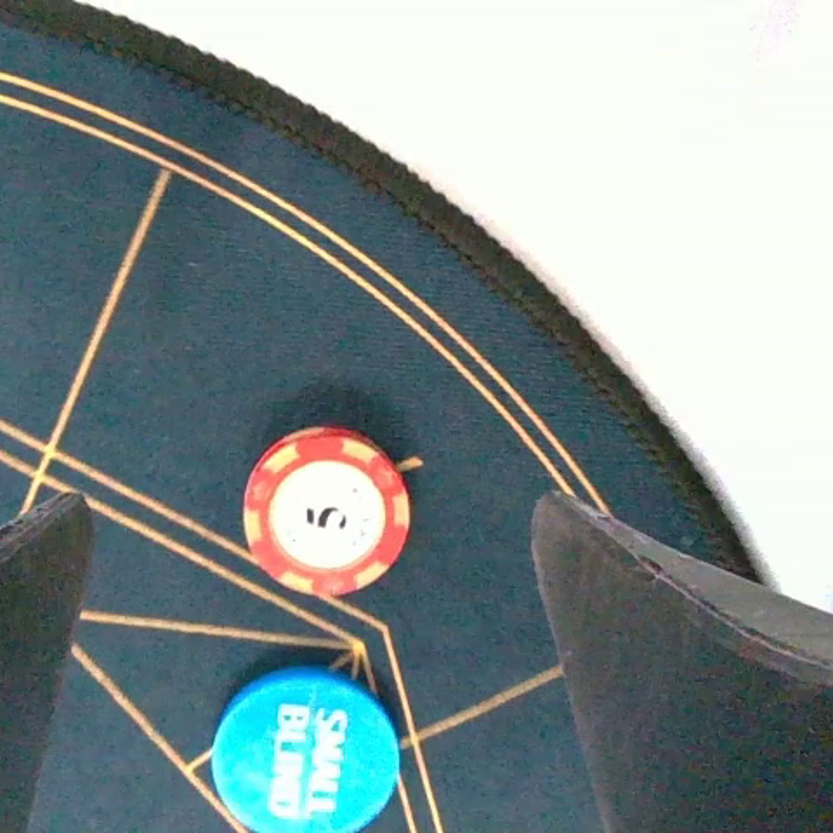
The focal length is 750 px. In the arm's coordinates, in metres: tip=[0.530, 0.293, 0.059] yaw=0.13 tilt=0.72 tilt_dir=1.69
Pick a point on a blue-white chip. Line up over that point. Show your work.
Blue-white chip: at (308, 759)
Where the gripper would land: (309, 471)
Error right in the image: about -0.001 m
Error up in the image: about -0.080 m
Image right, in the arm's axes = (cos(yaw), sin(yaw)) = (cos(0.13), sin(0.13)) = (0.992, 0.130)
Image up, in the arm's axes = (-sin(yaw), cos(yaw)) = (-0.130, 0.992)
Move = error right * image right + error up * image up = -0.001 * (0.992, 0.130) + (-0.080) * (-0.130, 0.992) = (0.009, -0.079) m
New position = tip + move = (0.530, 0.293) + (0.009, -0.079) = (0.539, 0.214) m
Distance to move = sqrt(0.009^2 + (-0.079)^2) = 0.080 m
Lined up already (within 0.02 m)? 0.080 >= 0.02, so no
